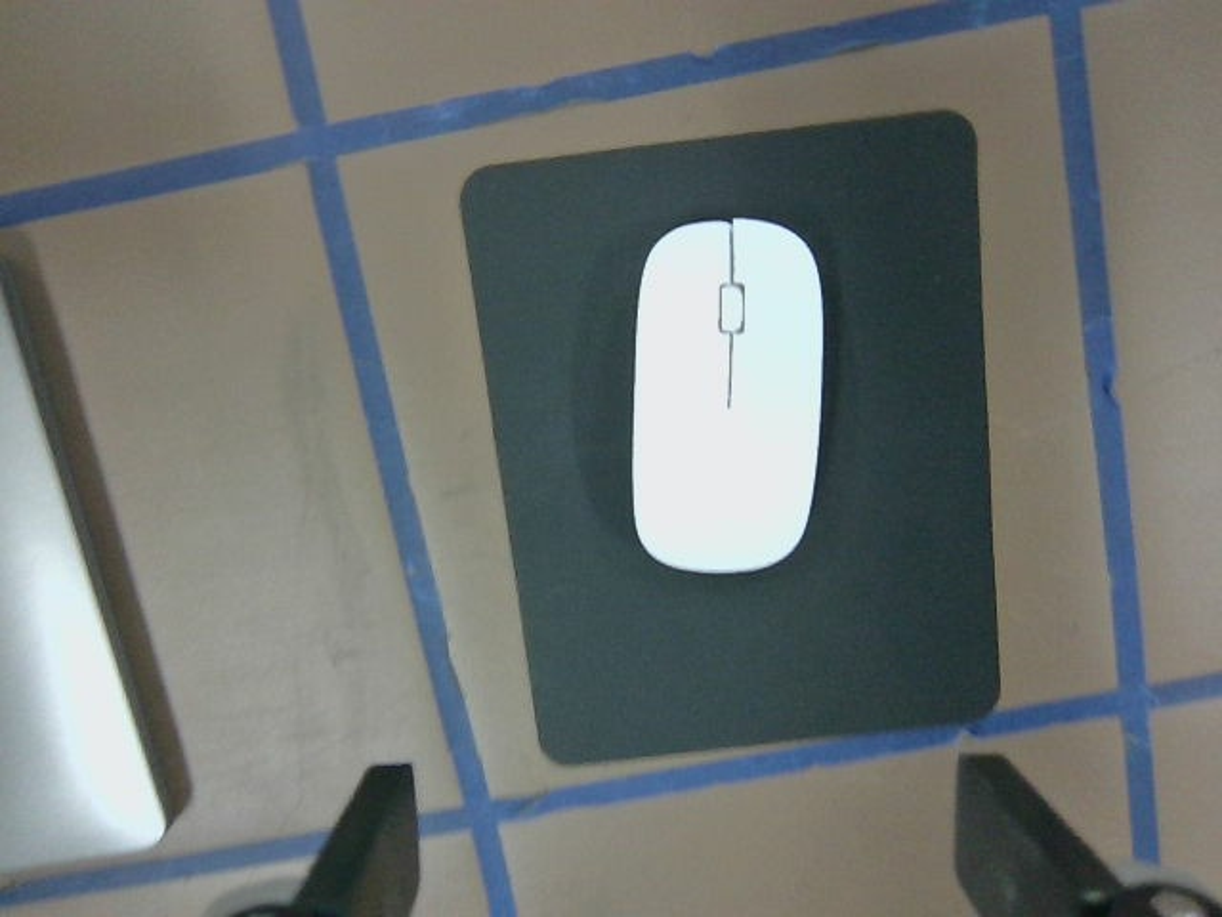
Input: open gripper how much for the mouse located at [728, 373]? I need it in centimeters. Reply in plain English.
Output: In reality, the mouse located at [728, 373] is 6.7 centimeters wide.
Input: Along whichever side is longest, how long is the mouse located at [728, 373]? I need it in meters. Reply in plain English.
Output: The true length of the mouse located at [728, 373], not its pixel size, is 0.127 meters.
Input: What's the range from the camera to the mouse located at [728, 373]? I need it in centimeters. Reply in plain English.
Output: Looking through the camera, the mouse located at [728, 373] is about 31.0 centimeters away.
